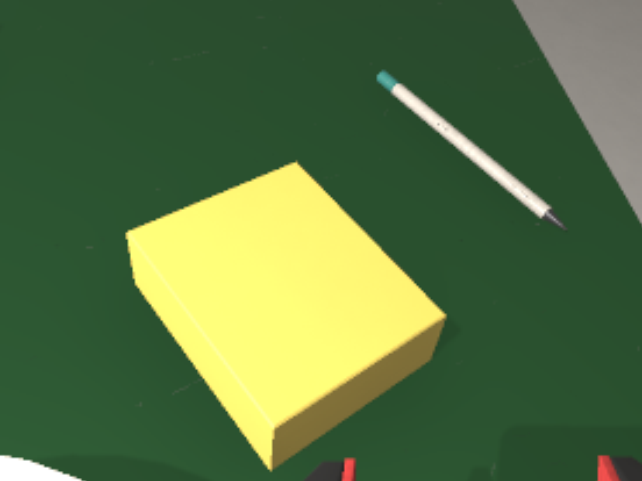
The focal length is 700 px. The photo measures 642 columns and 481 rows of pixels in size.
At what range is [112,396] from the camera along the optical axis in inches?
10.77

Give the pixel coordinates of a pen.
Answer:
[471, 149]

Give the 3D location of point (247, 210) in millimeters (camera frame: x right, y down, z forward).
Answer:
(-28, -13, 293)

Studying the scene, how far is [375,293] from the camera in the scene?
0.270 metres

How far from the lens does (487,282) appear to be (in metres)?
0.321

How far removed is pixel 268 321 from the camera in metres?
0.259

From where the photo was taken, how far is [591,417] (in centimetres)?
27.8

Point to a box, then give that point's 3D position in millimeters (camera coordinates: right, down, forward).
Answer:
[284, 307], at (-12, 25, 263)

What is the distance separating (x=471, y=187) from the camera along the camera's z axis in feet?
1.188

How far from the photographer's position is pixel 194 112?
1.251 feet

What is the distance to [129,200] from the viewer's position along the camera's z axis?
1.106ft

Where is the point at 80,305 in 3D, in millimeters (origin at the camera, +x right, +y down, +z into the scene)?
(-94, 26, 298)
